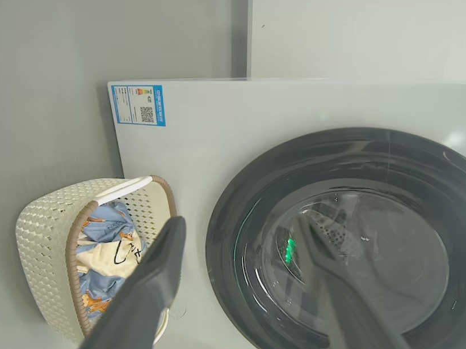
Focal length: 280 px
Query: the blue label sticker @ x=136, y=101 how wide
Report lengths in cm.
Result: 6.3 cm
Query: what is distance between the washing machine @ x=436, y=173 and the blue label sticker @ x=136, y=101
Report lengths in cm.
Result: 44.0 cm
